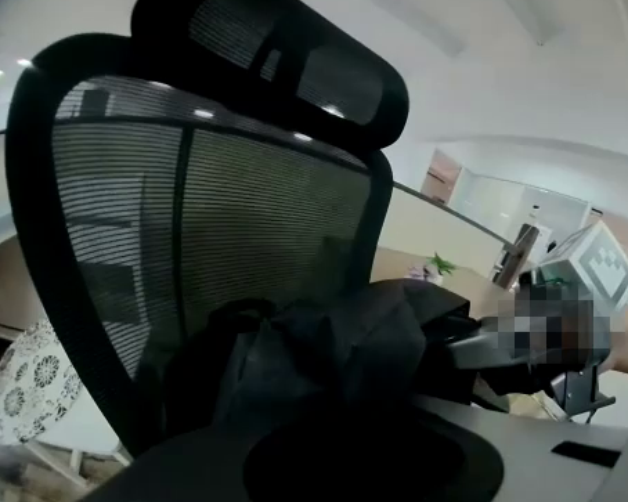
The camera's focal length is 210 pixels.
Who is nearer to the camera, the spot at column 464, row 197 or the spot at column 519, row 215? Answer in JSON. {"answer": "spot at column 519, row 215"}
Who is nearer to the camera, the spot at column 443, row 249 or the spot at column 425, row 112? Answer in JSON. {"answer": "spot at column 443, row 249"}
Who is nearer to the camera, the spot at column 491, row 256 or the spot at column 511, row 206? Answer in JSON. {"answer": "spot at column 491, row 256"}
Range to the spot at column 428, row 119 (metres)? Answer in JSON. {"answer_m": 2.75}
What's the 3D distance the spot at column 491, row 256 to the spot at column 511, row 206 (metres)? Answer in JSON. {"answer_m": 3.05}
